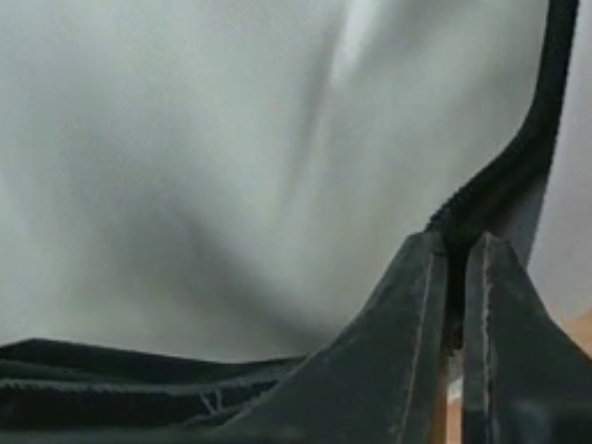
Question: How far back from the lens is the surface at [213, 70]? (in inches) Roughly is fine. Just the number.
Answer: 8

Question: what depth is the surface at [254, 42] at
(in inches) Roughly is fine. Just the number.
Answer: 8

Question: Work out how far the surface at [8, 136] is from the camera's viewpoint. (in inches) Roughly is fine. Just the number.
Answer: 10

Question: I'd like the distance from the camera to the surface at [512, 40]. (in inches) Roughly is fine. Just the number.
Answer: 8

